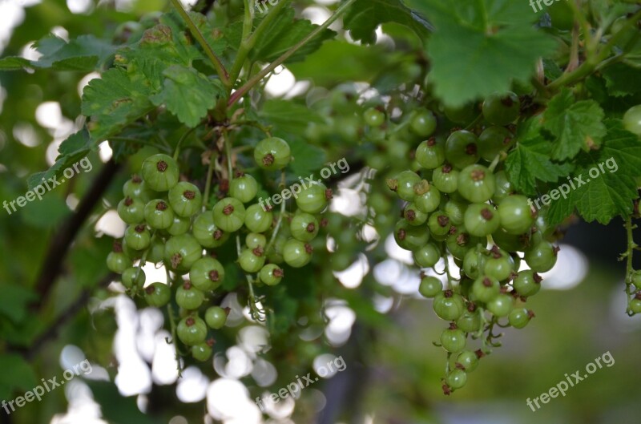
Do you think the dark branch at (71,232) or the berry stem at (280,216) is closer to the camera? the berry stem
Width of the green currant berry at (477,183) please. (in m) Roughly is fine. about 0.01 m
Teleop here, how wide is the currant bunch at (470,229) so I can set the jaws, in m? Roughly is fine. about 0.04 m
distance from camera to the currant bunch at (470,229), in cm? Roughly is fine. about 25 cm
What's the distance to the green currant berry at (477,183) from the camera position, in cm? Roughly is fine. about 24 cm
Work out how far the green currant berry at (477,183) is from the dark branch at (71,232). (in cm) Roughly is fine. about 21 cm
